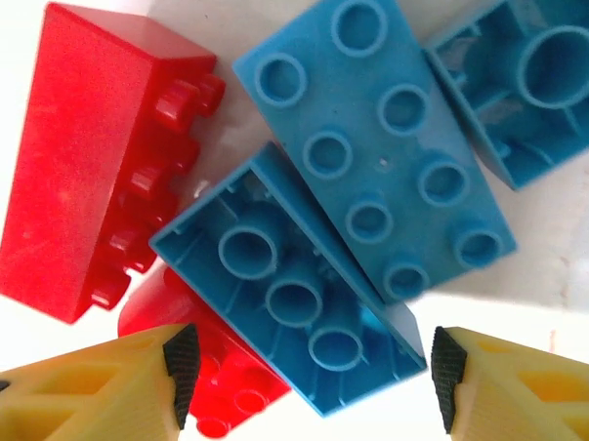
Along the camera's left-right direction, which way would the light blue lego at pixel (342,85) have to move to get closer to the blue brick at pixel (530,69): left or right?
right

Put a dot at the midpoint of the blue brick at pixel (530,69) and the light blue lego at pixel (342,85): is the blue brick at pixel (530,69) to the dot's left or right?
right

